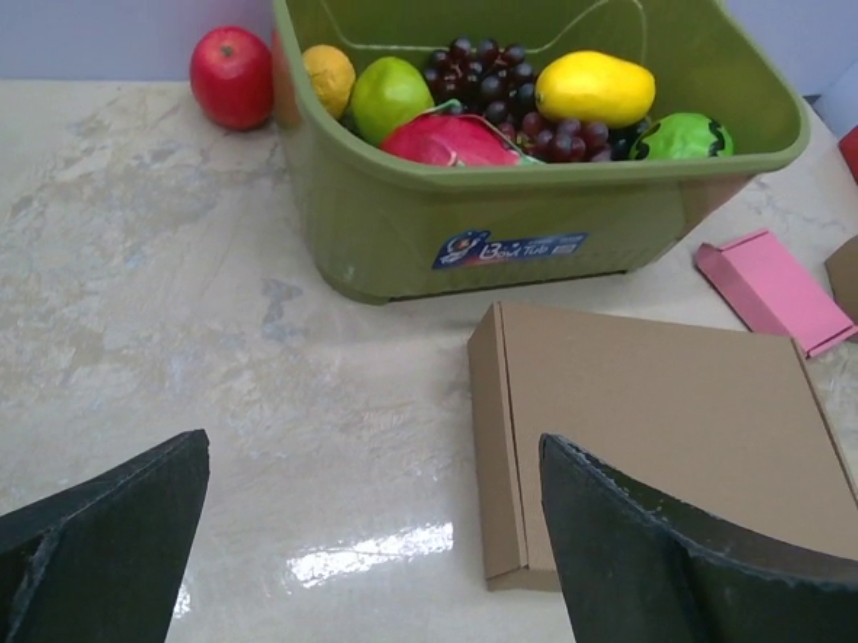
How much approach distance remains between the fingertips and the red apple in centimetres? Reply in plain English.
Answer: The red apple is 40.3 centimetres ahead.
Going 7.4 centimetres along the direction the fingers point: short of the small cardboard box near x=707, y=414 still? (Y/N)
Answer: Y
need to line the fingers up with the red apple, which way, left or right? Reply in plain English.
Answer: Left.
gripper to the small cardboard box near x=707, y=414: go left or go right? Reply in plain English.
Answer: Right.
